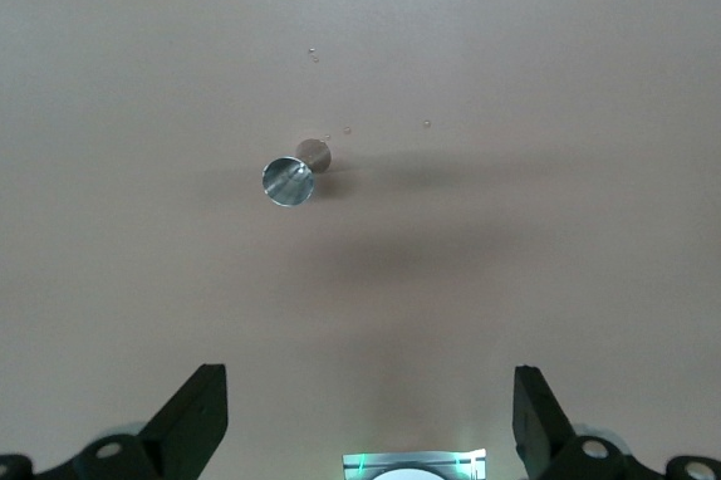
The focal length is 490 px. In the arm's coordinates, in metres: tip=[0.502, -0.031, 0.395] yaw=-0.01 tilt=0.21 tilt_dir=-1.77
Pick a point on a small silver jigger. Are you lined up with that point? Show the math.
Small silver jigger: pixel (289, 181)
Spot straight below the gripper: (408, 140)
Gap right in the picture ~ -0.108 m
Gap up in the picture ~ -0.016 m
Picture right, in the arm's axes = (cos(yaw), sin(yaw)) = (cos(-0.01), sin(-0.01)) = (1.000, -0.010)
Picture up, in the arm's axes = (-sin(yaw), cos(yaw)) = (0.010, 1.000)
Move = gap right * picture right + gap up * picture up = -0.108 * (1.000, -0.010) + (-0.016) * (0.010, 1.000) = (-0.108, -0.015) m
Goal = tip + move = (0.502, -0.031) + (-0.108, -0.015) = (0.394, -0.046) m
Length of the move = sqrt((-0.108)**2 + (-0.015)**2) = 0.109 m
Lined up (within 0.02 m)? 0.109 >= 0.02, so no
